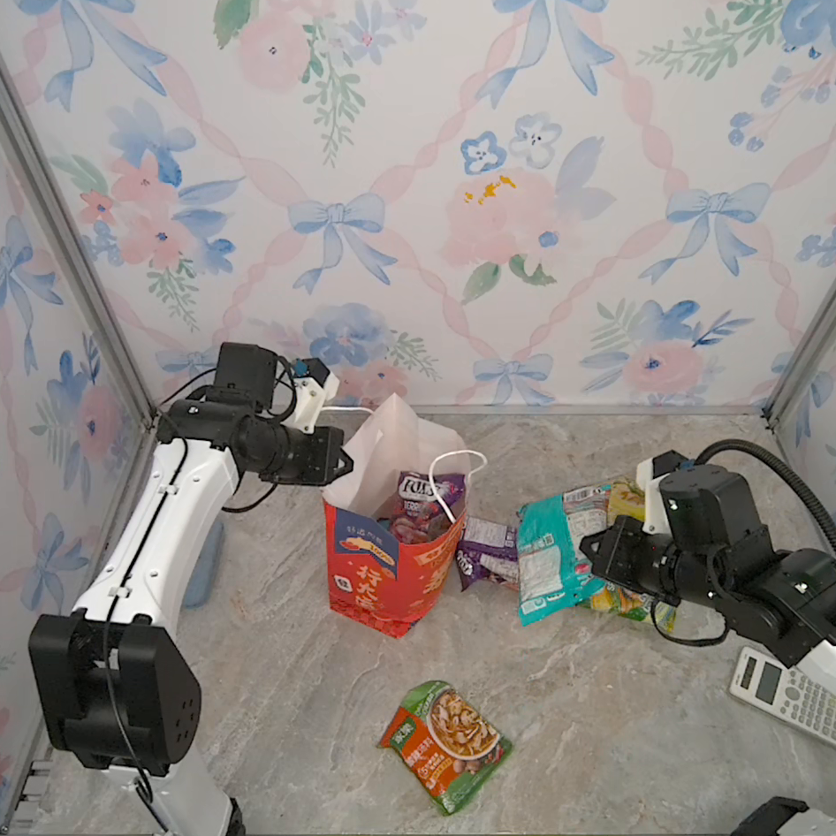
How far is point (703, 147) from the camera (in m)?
0.91
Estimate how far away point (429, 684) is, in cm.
89.9
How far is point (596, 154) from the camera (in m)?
0.92
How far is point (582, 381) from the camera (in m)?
1.23
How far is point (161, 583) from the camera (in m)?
0.49
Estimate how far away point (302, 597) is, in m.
0.99
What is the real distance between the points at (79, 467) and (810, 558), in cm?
101.0
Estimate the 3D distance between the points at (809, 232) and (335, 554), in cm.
85.7
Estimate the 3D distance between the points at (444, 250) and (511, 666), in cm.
63.2
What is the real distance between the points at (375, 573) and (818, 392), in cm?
86.2
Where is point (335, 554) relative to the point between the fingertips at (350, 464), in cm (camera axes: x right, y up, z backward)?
-1.8, -11.4, 0.7
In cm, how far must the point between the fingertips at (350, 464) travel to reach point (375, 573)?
14.2
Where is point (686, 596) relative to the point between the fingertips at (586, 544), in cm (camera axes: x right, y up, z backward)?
5.3, -3.2, 15.3
